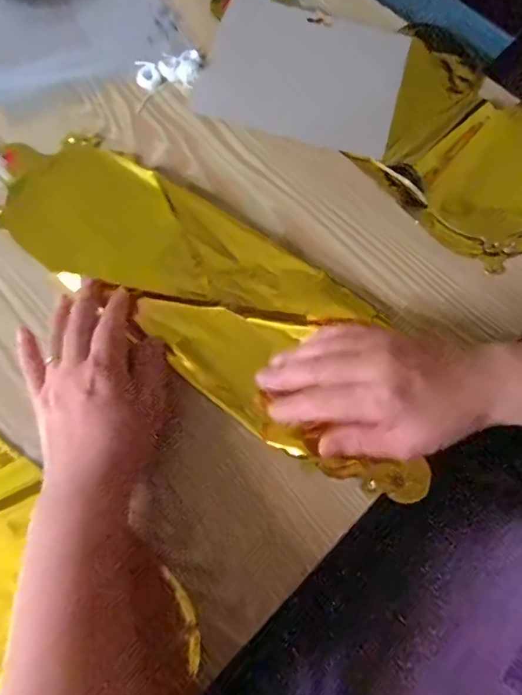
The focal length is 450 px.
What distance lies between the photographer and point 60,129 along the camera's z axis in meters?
0.42

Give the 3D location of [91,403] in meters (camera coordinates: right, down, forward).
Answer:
(-0.106, 0.035, 0.293)

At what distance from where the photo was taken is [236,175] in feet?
1.34

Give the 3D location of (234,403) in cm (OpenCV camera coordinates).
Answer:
(-1.9, 4.2, 34.2)

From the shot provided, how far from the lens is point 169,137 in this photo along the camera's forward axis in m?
0.42

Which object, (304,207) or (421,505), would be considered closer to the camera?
(421,505)

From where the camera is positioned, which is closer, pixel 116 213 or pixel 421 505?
pixel 421 505

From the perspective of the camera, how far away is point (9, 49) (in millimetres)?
517

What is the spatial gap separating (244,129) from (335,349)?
256 mm

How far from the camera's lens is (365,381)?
0.27 metres

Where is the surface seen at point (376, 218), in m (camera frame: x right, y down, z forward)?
(0.104, -0.116, 0.391)

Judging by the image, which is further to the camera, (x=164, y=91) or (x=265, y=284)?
(x=164, y=91)

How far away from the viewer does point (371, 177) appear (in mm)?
405

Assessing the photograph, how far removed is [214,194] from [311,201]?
0.289ft

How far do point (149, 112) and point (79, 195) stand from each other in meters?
0.12

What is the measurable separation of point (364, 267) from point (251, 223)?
10.6 centimetres

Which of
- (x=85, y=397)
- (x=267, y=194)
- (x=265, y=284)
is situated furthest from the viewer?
(x=267, y=194)

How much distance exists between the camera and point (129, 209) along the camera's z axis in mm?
389

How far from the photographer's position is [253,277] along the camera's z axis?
14.51 inches

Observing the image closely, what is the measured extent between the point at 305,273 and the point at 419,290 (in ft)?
0.32

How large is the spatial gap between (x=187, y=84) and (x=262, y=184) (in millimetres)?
139

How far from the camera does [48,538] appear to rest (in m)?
0.25

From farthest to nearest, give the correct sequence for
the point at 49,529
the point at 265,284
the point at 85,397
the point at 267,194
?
the point at 267,194 → the point at 265,284 → the point at 85,397 → the point at 49,529
